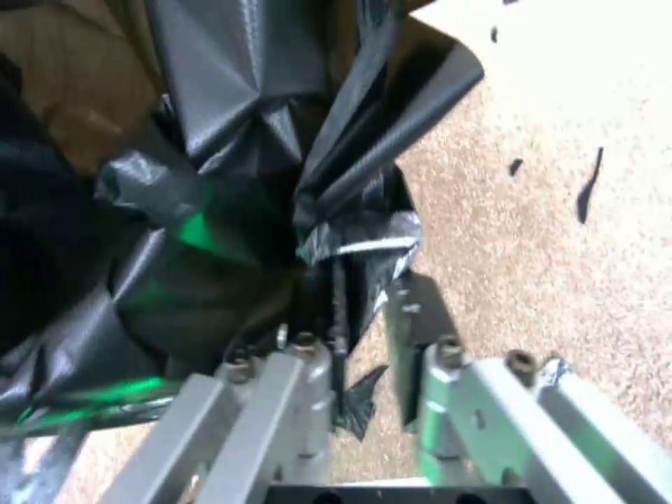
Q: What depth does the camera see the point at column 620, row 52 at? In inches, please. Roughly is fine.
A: 11
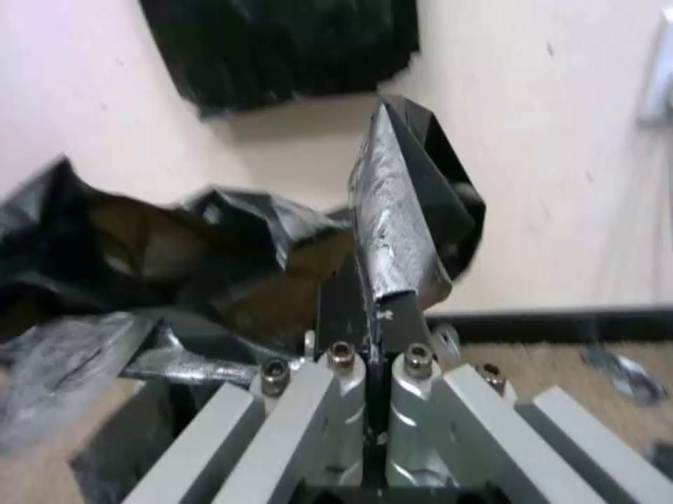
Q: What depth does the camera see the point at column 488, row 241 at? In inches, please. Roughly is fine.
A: 20
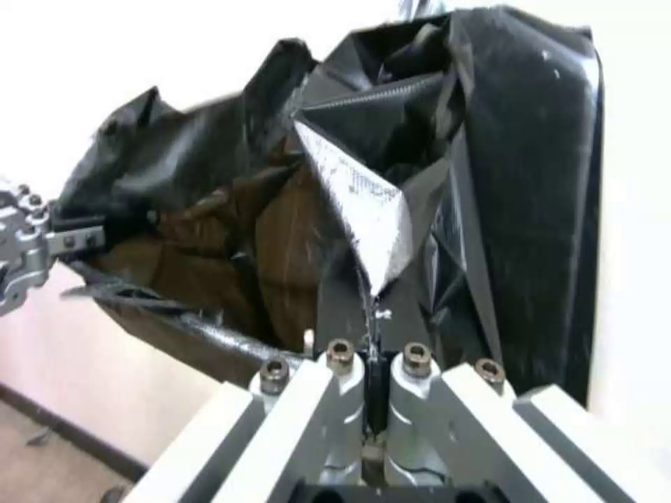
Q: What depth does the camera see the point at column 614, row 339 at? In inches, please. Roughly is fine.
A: 14
